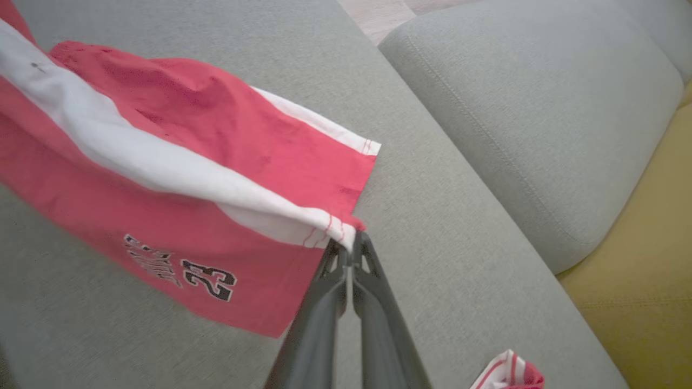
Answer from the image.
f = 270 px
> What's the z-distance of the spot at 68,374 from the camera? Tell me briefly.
Around 17.6 centimeters.
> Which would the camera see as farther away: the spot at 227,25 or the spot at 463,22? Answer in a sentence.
The spot at 463,22 is deeper.
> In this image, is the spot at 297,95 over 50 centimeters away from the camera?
Nope
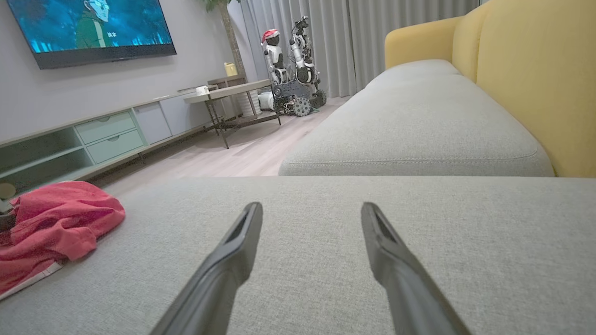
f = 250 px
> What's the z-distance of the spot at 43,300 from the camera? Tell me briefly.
Around 24.9 centimeters.
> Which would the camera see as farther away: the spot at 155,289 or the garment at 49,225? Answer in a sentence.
The garment at 49,225 is deeper.
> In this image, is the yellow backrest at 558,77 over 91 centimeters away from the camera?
Nope
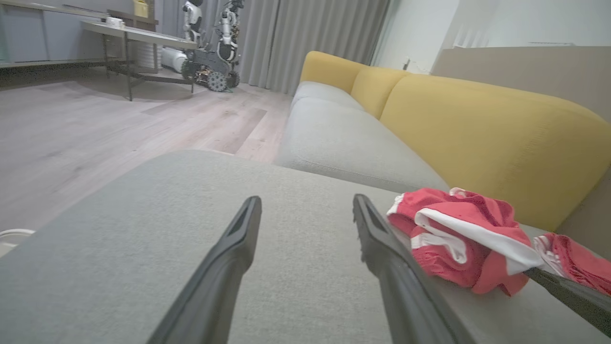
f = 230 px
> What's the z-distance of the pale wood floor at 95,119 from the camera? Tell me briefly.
Around 126.9 centimeters.
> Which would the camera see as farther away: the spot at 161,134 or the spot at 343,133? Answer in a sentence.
The spot at 161,134 is deeper.
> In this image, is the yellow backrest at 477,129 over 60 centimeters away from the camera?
Yep
